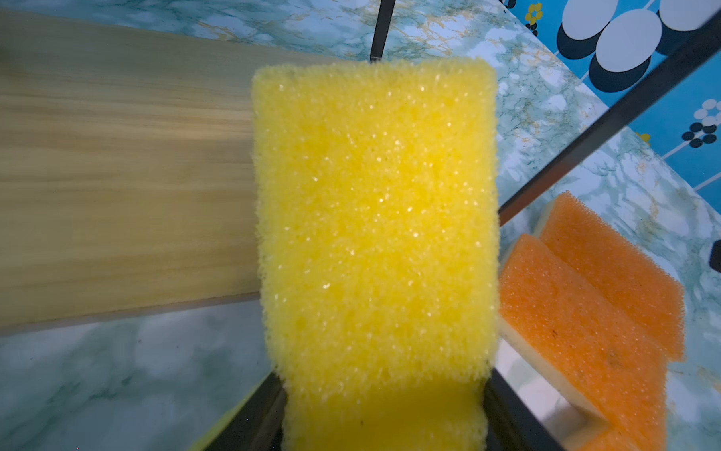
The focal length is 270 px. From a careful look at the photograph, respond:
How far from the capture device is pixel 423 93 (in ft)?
0.223

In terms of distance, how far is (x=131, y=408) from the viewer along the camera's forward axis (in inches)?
5.00

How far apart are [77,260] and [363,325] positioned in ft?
0.469

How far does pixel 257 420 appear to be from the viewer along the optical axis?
0.068m

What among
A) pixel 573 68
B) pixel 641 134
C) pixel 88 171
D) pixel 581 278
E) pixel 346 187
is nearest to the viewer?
pixel 346 187

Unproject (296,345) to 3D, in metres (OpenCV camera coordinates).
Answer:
(-0.017, 0.031, 0.079)

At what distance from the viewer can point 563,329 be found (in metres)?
0.158

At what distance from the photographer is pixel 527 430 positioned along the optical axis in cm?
6.2

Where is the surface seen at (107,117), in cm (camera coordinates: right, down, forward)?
(-15.0, -6.1, 17.2)

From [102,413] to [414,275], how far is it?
14.2 cm

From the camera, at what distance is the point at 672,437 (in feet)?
0.536

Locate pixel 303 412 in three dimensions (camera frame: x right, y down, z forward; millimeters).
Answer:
(-15, 49, 81)

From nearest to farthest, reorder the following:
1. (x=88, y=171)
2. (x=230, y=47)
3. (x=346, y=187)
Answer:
(x=346, y=187)
(x=88, y=171)
(x=230, y=47)

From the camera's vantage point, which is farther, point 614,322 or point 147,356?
point 614,322

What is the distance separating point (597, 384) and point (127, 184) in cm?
28.1

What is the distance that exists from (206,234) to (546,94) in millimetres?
413

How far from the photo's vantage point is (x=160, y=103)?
18.4cm

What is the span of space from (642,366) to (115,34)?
0.411 meters

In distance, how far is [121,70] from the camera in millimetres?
189

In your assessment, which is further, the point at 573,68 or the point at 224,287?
the point at 573,68

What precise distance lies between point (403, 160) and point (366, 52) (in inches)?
10.41

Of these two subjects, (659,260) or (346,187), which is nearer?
(346,187)

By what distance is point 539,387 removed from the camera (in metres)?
0.161
